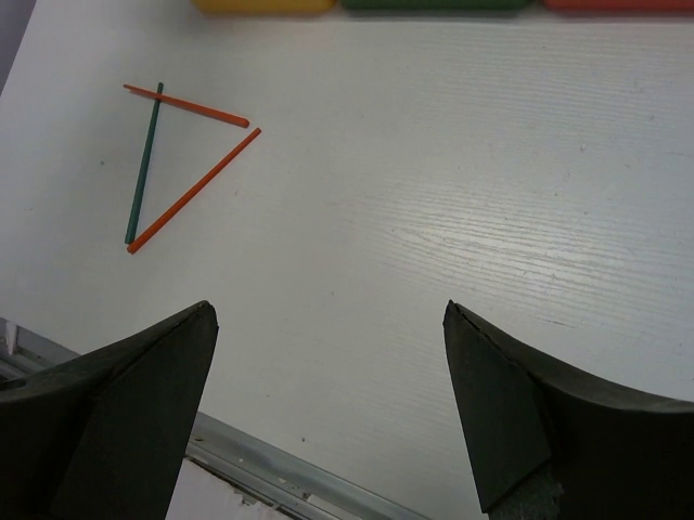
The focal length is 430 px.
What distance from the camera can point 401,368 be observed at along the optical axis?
32.2 cm

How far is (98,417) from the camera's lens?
79mm

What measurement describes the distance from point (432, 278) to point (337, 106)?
7.26 inches

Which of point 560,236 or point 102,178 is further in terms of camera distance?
point 102,178

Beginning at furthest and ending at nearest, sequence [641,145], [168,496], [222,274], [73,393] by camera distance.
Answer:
[222,274] → [641,145] → [168,496] → [73,393]

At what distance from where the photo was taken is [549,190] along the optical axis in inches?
12.19

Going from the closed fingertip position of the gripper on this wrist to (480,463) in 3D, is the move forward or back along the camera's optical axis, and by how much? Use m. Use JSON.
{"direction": "back", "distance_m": 0.039}

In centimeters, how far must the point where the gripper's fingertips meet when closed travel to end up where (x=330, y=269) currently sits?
21.1

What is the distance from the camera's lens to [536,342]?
29.3 cm

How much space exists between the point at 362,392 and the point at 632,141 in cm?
26.8

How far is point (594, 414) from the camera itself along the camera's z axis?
6.0cm

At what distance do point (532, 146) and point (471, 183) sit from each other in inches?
2.06

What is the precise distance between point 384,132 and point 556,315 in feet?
0.665

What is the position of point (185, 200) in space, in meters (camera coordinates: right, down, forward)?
(-0.164, -0.067, 0.431)

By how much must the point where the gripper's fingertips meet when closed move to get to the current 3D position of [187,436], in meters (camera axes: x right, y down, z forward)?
(-0.041, 0.033, -0.026)

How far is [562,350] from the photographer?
0.286m

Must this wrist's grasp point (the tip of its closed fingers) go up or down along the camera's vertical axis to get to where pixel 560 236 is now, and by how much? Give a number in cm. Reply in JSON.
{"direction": "up", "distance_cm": 3.8}

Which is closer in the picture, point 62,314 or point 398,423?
point 398,423

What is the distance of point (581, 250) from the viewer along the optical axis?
29.4 cm

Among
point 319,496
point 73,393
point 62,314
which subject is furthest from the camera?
point 62,314

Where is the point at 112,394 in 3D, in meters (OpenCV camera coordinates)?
(-0.047, 0.025, 0.084)

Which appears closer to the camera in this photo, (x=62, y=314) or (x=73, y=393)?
(x=73, y=393)

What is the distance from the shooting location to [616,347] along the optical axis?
0.275m

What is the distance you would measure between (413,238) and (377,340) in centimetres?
8.6

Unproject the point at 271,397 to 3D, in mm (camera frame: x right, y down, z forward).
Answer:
(-64, 110, 356)

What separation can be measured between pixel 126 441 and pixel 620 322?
0.295m

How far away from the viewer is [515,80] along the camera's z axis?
335 millimetres
